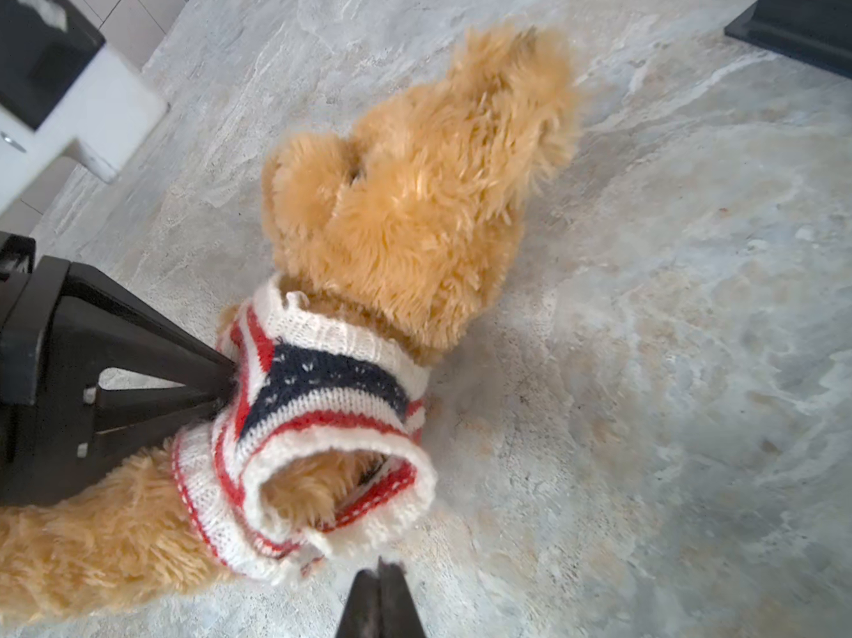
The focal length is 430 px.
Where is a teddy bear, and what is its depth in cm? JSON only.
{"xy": [300, 481], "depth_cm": 13.7}
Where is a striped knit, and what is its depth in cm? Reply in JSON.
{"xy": [330, 383], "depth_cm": 13.5}
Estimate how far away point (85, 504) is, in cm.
15.2
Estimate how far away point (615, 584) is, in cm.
16.6
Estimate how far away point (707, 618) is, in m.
0.151
